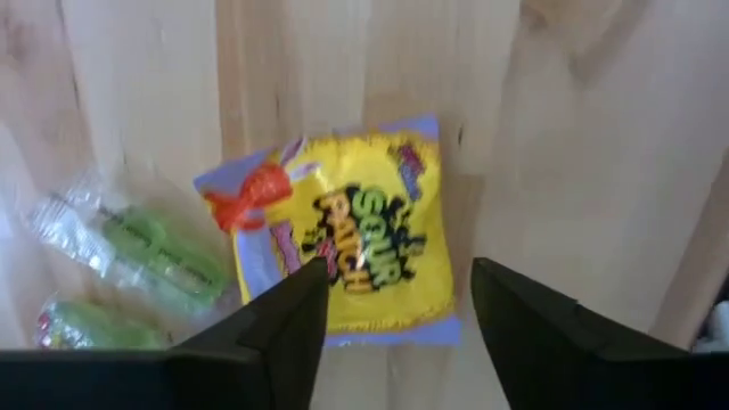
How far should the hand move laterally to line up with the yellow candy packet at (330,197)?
About 2.2 centimeters left, I think.
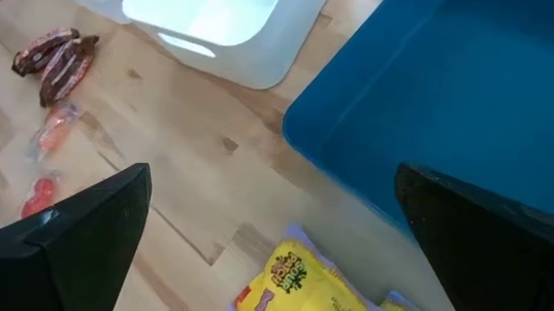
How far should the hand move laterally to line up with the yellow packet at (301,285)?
About 2.1 centimeters right, I think.
